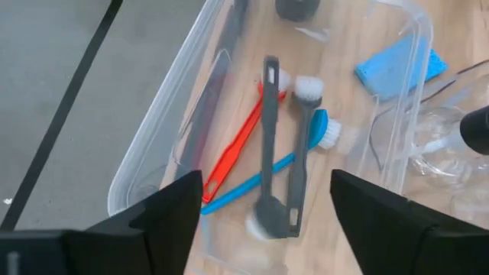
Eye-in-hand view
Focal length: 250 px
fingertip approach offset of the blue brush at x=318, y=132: 18.3 centimetres.
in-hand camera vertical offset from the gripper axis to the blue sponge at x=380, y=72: 2.8 centimetres up.
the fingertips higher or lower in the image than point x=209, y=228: Higher.
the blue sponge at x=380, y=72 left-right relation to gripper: Right.
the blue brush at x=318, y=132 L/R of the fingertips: Right.
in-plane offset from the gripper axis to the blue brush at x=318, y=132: 7.4 centimetres right, then 3.6 centimetres down.
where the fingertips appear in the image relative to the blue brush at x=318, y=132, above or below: Below.
